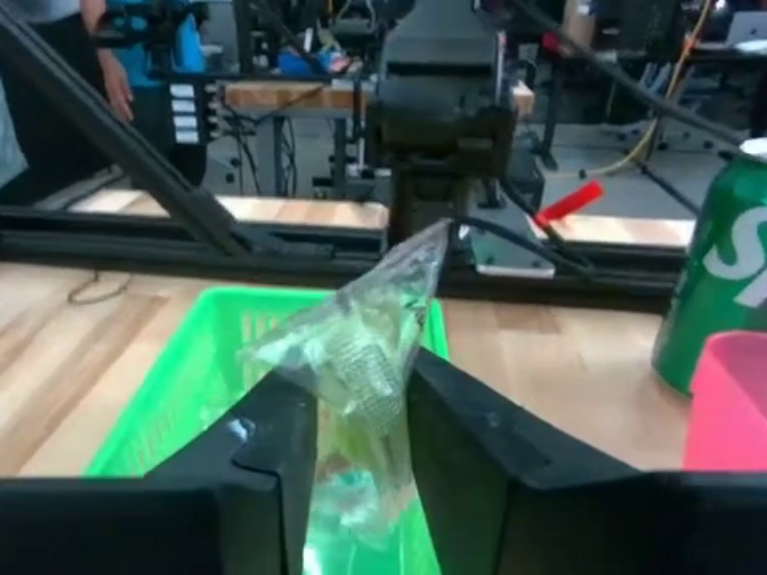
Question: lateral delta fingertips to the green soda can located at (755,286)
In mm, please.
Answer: right 171

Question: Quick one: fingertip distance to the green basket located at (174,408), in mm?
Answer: 117

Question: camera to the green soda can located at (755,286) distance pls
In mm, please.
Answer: 215

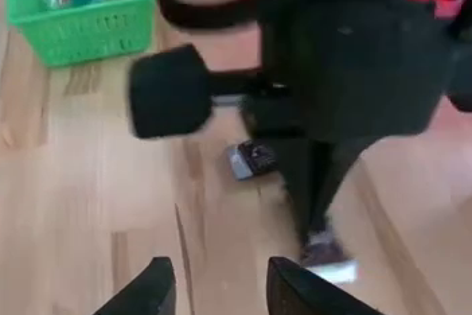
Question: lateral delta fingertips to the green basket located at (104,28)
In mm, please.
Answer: left 77

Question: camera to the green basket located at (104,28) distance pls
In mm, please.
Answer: 335

